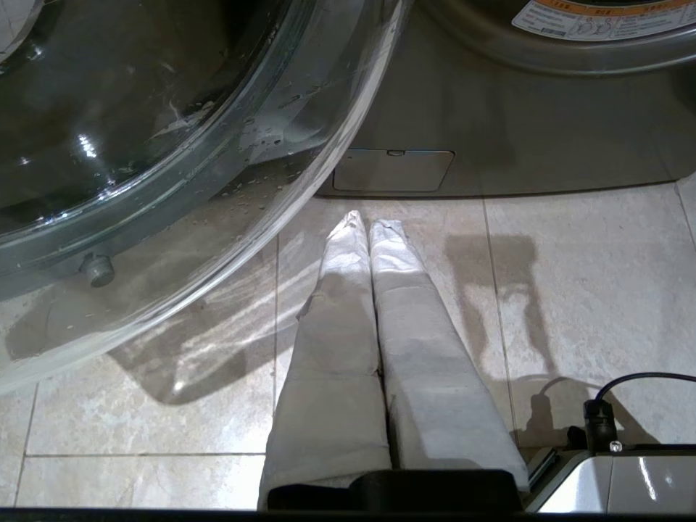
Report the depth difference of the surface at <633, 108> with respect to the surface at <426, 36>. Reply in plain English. Around 0.133 meters deeper.
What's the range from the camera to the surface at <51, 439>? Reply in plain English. It's roughly 0.615 meters from the lens.
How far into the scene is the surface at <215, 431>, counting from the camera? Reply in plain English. About 0.634 meters from the camera.
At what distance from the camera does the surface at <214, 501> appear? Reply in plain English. The depth is 0.609 meters.
